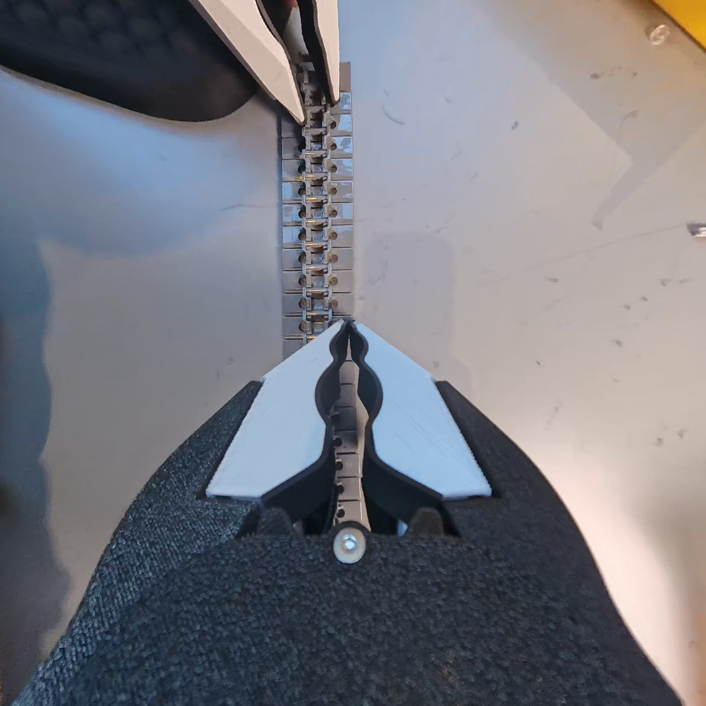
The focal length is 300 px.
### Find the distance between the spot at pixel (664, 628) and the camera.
roughly 15.0 cm

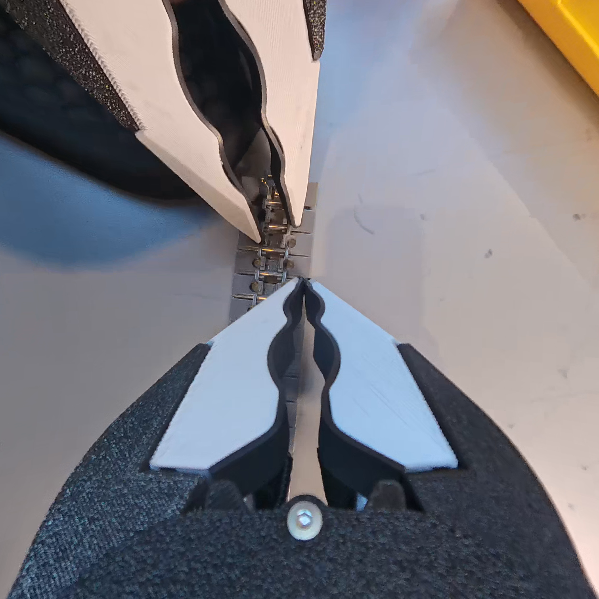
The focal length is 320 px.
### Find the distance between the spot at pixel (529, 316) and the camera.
roughly 15.8 cm

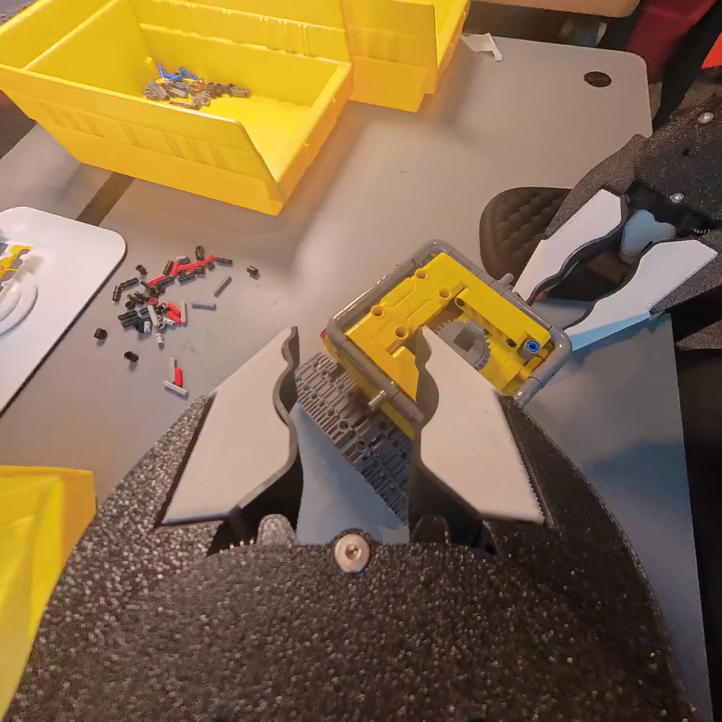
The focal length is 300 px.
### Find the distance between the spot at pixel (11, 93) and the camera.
roughly 29.0 cm

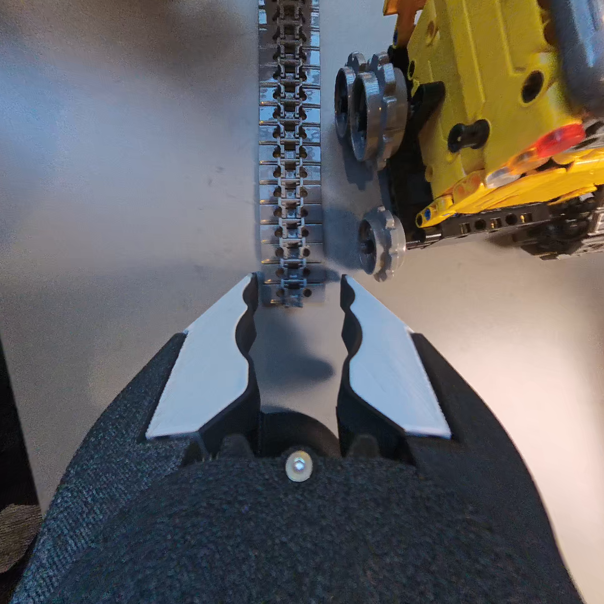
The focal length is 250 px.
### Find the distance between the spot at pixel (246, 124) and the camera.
roughly 15.7 cm

